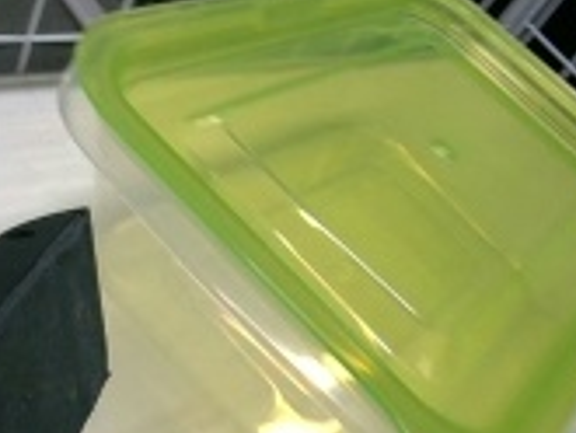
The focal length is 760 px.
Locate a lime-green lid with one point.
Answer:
(382, 193)

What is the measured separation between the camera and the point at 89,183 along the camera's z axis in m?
0.46

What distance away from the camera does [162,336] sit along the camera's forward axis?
1.308 ft

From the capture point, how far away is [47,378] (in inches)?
3.39

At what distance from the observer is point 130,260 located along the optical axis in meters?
0.43

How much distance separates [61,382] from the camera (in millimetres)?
90

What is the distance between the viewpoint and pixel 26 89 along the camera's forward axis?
1.606ft

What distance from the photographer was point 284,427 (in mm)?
394
